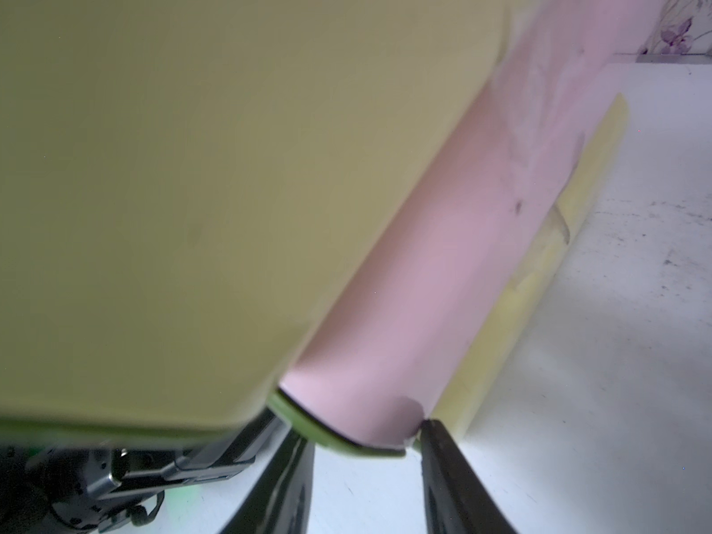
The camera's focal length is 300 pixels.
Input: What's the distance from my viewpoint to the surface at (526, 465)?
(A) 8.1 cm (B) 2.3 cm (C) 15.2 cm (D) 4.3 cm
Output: C
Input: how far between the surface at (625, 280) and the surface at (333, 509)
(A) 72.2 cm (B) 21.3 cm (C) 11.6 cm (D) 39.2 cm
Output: B
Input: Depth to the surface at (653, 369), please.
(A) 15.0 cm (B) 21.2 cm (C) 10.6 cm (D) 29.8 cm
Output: A
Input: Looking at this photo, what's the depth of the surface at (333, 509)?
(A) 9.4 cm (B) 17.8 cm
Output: B
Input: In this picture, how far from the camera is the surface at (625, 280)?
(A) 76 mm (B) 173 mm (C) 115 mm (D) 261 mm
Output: B
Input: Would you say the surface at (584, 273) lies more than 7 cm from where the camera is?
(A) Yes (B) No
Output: A
